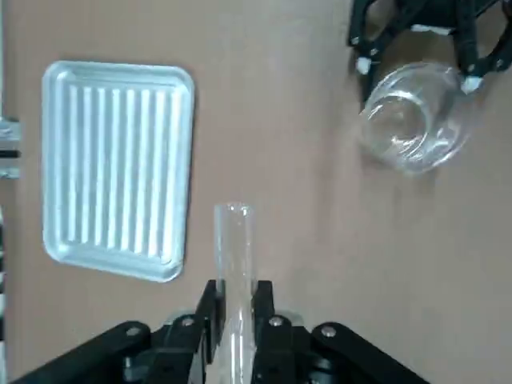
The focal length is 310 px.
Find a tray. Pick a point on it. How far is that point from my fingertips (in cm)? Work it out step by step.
Where the fingertips would meet: pixel (240, 297), depth ≈ 15.6 cm
Tray: pixel (118, 119), depth ≈ 38.0 cm
Ahead = object depth - fingertip depth = 38.0 - 15.6 = 22.4 cm
Right of the fingertips ≈ -16.3 cm
Down from the fingertips ≈ -14.5 cm
Distance = sqrt(ahead^2 + right^2 + down^2) = sqrt(22.4^2 + (-16.3)^2 + (-14.5)^2) = 31.3 cm
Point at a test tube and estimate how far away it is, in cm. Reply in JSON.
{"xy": [234, 218], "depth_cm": 13.8}
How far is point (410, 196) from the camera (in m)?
0.333
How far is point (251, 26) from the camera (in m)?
0.341
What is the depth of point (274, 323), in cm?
10.7
